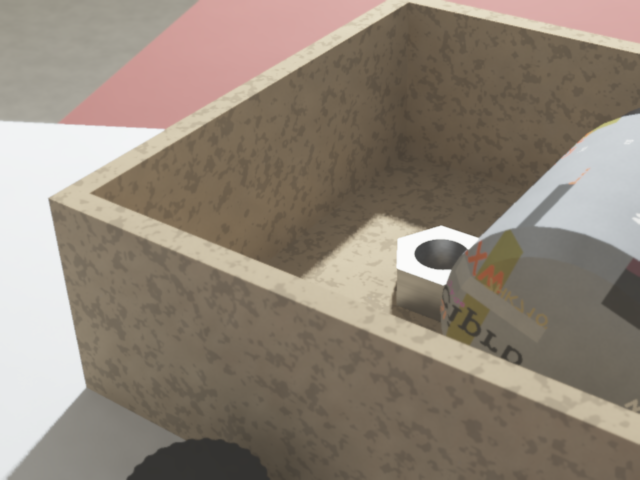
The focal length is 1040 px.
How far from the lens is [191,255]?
284mm

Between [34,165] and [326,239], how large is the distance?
0.15 m

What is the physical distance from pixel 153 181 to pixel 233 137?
4.0 cm

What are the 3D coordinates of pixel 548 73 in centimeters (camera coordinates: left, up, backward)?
(-9.0, 6.6, -41.2)

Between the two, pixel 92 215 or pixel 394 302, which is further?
pixel 394 302

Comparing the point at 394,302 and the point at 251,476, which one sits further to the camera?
the point at 394,302

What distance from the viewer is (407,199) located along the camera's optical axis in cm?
44.2

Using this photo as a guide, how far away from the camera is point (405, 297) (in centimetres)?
37.6

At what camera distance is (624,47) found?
39.0cm

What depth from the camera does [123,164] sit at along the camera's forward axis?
1.072ft

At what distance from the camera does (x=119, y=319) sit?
32.0 cm

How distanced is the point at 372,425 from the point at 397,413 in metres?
0.01

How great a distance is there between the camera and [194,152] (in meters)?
0.35

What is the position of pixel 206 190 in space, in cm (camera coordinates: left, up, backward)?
(3.9, 1.7, -36.0)

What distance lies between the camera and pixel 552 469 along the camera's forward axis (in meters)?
0.24

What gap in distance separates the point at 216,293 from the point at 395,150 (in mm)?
199

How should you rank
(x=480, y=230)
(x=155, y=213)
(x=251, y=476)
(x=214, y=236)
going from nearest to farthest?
(x=251, y=476) < (x=155, y=213) < (x=214, y=236) < (x=480, y=230)

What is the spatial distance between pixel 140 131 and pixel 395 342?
28.7 cm

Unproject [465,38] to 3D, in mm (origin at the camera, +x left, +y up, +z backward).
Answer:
(-59, 82, -427)

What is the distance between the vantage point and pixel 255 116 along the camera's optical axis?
1.215 feet

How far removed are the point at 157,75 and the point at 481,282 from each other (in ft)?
1.06

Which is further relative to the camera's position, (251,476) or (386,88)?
(386,88)

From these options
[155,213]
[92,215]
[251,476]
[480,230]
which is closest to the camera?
[251,476]
